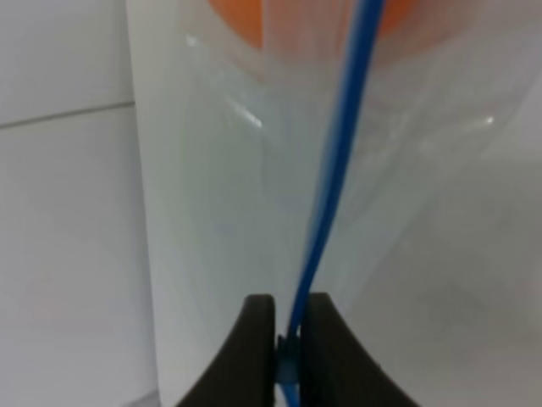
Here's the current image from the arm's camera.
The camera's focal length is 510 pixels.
Estimate the distance between the camera and point 451,287. (in cm) No need to be exact. Return JSON. Answer: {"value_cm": 21}
camera to point 26,387 distance pls
(in cm) No need to be exact. Return JSON. Answer: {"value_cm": 53}
How far is it from point 50,54 over to point 6,231 in cm? No need to be exact. Return JSON. Answer: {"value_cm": 17}
How far away from the viewer does point 50,54 sit in cm? No need to be exact. Return JSON. Answer: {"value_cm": 40}
Find the distance between point 477,122 and the camera. (in cm) No need to be exact. Return JSON. Answer: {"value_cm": 19}
Depth order question: does point 457,385 come after point 6,231 going away from the camera? Return JSON. Answer: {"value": false}
